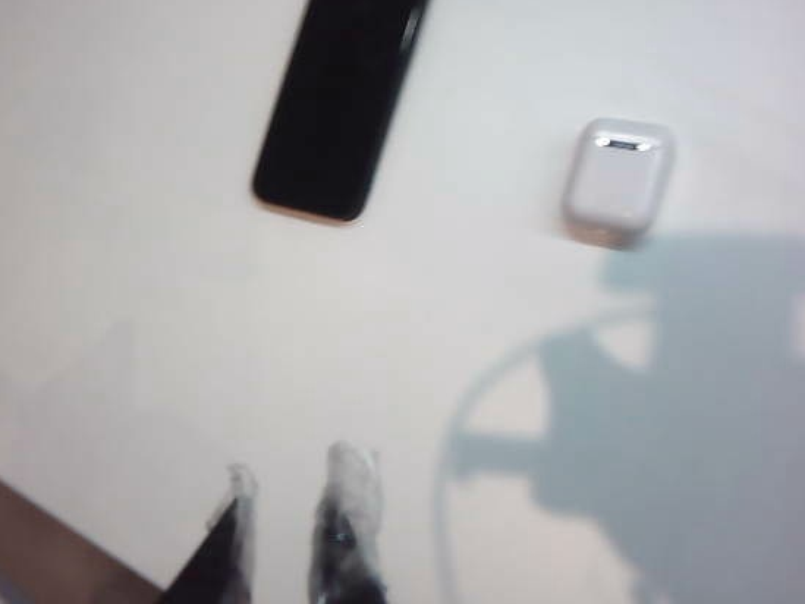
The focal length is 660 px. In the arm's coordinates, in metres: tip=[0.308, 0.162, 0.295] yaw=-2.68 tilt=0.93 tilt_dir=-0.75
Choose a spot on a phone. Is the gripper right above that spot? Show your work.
Phone: at (355, 43)
Going straight down, the gripper lands at: (566, 477)
Offset right in the image: about -0.103 m
Offset up in the image: about 0.252 m
Image right, in the arm's axes = (cos(yaw), sin(yaw)) = (cos(-2.68), sin(-2.68)) = (-0.895, -0.445)
Image up, in the arm's axes = (-sin(yaw), cos(yaw)) = (0.445, -0.895)
Move = offset right * image right + offset up * image up = -0.103 * (-0.895, -0.445) + 0.252 * (0.445, -0.895) = (0.204, -0.180) m
Goal = tip + move = (0.308, 0.162) + (0.204, -0.180) = (0.512, -0.018) m
Length of the move = sqrt(0.204^2 + (-0.180)^2) = 0.272 m
Lined up (within 0.02 m)? 0.272 >= 0.02, so no
